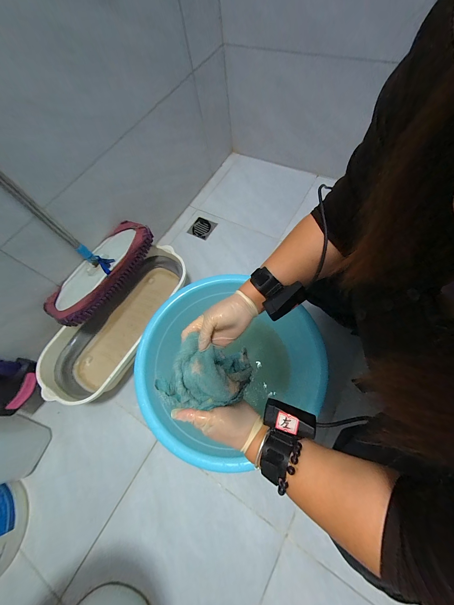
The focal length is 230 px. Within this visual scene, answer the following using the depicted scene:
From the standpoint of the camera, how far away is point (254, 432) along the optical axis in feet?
1.072

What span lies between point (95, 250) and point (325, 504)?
2.610ft

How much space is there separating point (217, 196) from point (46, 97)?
2.155 ft

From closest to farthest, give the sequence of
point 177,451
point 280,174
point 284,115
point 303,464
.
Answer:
point 303,464, point 177,451, point 284,115, point 280,174

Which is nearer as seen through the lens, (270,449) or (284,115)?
(270,449)

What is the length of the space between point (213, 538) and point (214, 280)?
0.634 metres

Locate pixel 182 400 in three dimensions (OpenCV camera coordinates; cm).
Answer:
(-6.5, 14.3, 33.3)

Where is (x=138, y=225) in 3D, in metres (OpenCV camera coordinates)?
(-0.280, -0.245, 0.726)

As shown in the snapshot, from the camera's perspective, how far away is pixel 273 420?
1.036ft

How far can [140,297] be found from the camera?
0.854m

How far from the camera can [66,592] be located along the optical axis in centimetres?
54.3

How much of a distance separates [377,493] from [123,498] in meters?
0.636

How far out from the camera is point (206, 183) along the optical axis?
3.406 feet

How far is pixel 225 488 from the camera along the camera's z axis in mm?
595

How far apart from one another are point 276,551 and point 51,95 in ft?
3.690

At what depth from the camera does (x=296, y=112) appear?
0.853 metres

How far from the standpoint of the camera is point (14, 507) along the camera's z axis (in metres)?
0.618

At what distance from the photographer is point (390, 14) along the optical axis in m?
0.596

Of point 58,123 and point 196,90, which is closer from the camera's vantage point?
point 58,123

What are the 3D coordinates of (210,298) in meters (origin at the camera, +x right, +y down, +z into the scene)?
(-0.048, -0.012, 0.683)

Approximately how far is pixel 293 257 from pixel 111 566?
823mm

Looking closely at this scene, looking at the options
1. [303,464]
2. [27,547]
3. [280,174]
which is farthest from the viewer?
[280,174]

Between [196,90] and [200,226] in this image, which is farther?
[200,226]
